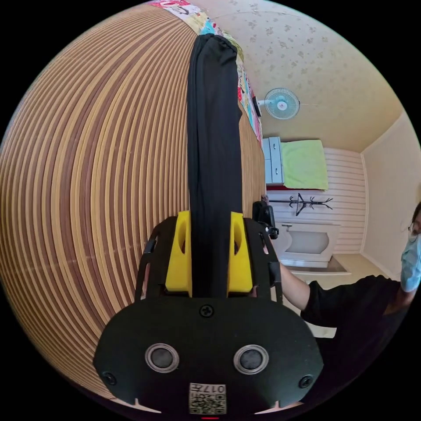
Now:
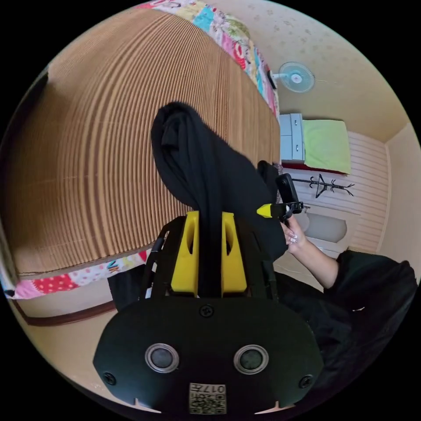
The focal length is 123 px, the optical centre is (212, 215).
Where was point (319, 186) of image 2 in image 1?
[298, 205]
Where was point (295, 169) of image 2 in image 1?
[275, 191]
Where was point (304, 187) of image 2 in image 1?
[284, 207]
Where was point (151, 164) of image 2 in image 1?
hidden
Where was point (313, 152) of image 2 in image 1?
[292, 173]
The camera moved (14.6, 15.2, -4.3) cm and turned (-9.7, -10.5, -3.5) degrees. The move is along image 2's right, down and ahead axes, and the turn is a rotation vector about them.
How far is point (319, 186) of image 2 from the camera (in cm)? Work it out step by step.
In image 1: (298, 205)
Lens distortion: too large to triangulate
Depth ≈ 229.5 cm
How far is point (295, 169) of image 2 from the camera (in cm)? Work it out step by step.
In image 1: (275, 191)
Lens distortion: too large to triangulate
Depth ≈ 259.0 cm
